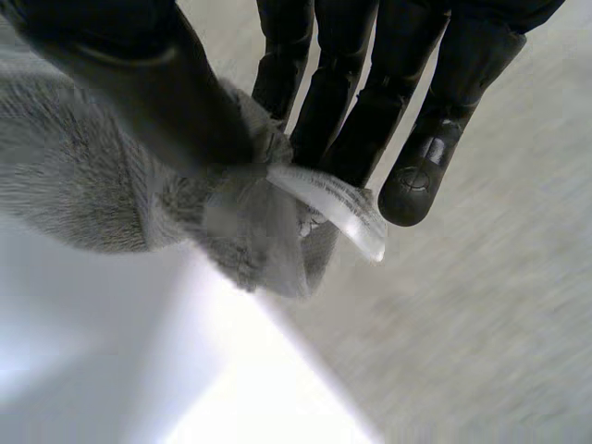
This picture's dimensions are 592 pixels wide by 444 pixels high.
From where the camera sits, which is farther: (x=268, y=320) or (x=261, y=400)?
(x=268, y=320)

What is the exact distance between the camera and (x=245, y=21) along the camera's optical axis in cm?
59.2

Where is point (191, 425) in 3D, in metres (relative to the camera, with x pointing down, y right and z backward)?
(0.201, -0.099, -0.353)

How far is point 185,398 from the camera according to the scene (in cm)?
36.5

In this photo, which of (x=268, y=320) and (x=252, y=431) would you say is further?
(x=268, y=320)

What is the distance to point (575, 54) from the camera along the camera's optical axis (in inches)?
18.73

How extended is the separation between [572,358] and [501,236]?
0.194 meters

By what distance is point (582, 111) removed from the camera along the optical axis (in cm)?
47.9

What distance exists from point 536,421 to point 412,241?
1.024 ft

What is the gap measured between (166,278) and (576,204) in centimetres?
54.9

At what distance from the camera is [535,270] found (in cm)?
50.8

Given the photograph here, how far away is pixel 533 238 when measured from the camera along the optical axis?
0.505 meters

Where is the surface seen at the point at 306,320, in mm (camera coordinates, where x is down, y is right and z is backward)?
(169, 23, -606)

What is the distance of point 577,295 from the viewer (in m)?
0.496

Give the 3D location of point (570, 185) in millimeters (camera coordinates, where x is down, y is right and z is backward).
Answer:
(-45, 376, -488)

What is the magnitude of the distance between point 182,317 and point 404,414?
15.44 inches

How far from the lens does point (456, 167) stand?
20.66 inches

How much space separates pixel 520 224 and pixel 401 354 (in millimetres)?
260

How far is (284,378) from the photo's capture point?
504mm

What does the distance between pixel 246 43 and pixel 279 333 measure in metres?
0.475
